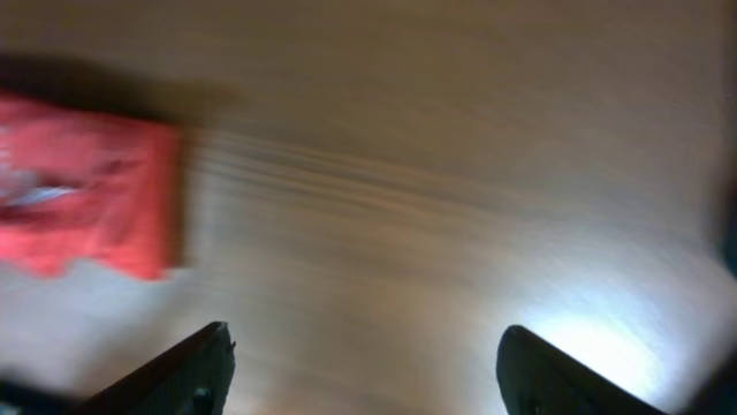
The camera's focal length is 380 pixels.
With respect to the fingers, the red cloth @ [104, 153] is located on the left.
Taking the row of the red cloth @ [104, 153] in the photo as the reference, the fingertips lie below it.
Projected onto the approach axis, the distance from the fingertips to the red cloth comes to 209 mm.
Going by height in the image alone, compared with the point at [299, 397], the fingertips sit higher.
